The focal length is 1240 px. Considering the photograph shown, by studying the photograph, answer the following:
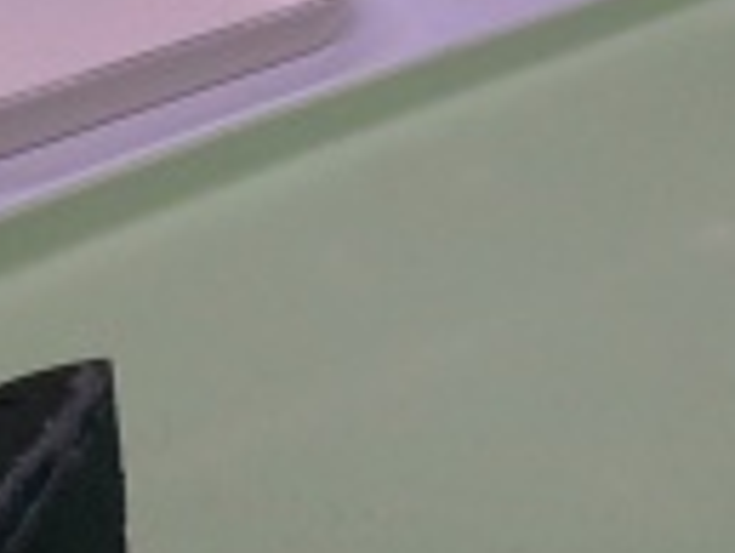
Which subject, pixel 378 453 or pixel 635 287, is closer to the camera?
pixel 378 453

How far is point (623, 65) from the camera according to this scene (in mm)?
352

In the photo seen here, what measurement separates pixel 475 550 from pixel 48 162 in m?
0.158

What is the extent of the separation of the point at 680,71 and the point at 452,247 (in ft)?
0.366

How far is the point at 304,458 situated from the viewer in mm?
226

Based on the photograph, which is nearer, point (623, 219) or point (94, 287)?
point (94, 287)

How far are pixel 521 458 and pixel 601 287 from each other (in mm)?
58

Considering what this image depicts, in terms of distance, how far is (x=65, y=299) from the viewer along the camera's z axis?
0.259 metres

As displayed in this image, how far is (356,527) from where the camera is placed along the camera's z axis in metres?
0.213

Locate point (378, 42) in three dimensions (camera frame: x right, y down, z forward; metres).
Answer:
(0.004, -0.068, 0.367)

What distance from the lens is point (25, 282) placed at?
0.860 feet

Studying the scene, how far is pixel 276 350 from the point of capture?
24.9 centimetres

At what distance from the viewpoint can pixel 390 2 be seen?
1.275 feet

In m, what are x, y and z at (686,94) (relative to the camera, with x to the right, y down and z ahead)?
(0.088, -0.050, 0.341)

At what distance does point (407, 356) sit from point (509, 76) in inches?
4.65

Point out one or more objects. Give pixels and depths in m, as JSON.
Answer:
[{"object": "green tray", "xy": [697, 339], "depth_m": 0.258}]

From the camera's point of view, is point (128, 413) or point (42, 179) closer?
point (128, 413)

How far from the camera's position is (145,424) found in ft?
0.759
